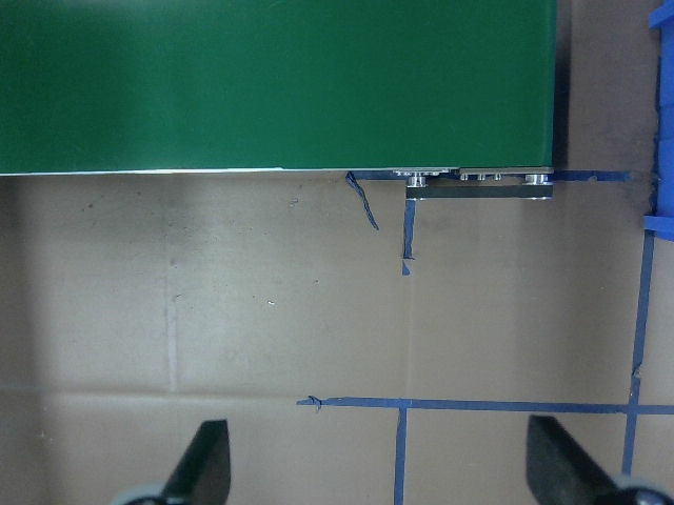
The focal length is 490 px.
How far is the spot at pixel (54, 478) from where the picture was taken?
Around 55.0 centimeters.
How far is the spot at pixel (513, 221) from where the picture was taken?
Around 49.0 centimeters.
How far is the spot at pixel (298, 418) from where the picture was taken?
Around 52.6 centimeters.
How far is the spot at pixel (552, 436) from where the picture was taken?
Around 13.0 centimeters.
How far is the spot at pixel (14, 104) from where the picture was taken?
Around 43.1 centimeters.
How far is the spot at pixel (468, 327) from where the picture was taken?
Around 50.5 centimeters.
